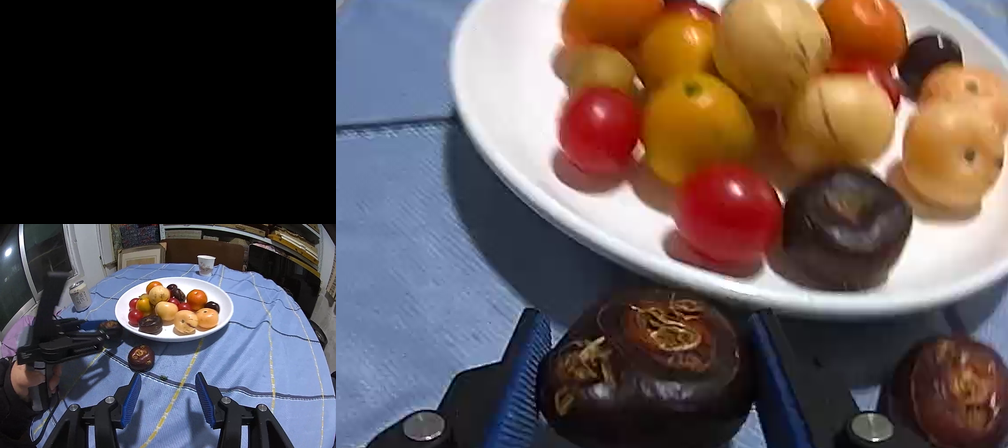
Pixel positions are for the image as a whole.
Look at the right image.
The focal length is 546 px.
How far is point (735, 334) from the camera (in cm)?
11.2
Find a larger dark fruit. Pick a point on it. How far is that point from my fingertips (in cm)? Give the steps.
Where the fingertips would meet: at (645, 332), depth ≈ 13.1 cm
Larger dark fruit: at (646, 382), depth ≈ 9.9 cm
Ahead = object depth - fingertip depth = 9.9 - 13.1 = -3.2 cm
Right of the fingertips ≈ 0.0 cm
Down from the fingertips ≈ 0.2 cm
Distance = sqrt(ahead^2 + right^2 + down^2) = sqrt((-3.2)^2 + 0.0^2 + 0.2^2) = 3.2 cm
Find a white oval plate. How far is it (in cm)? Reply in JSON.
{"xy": [491, 67], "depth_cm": 19.9}
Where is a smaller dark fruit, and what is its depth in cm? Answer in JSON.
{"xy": [956, 395], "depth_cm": 12.2}
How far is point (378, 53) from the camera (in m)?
0.26
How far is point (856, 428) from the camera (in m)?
0.08
